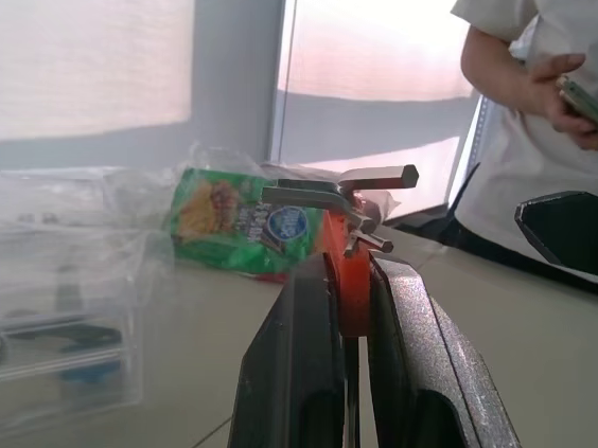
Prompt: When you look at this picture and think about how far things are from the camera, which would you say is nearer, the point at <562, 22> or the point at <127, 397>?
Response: The point at <127, 397>

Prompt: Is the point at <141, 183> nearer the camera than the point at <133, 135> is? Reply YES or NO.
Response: YES

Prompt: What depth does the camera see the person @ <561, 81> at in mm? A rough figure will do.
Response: 500 millimetres

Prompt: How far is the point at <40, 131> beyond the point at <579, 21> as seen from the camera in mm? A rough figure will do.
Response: 117 millimetres

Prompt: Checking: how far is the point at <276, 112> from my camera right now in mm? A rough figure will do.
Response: 1062 millimetres

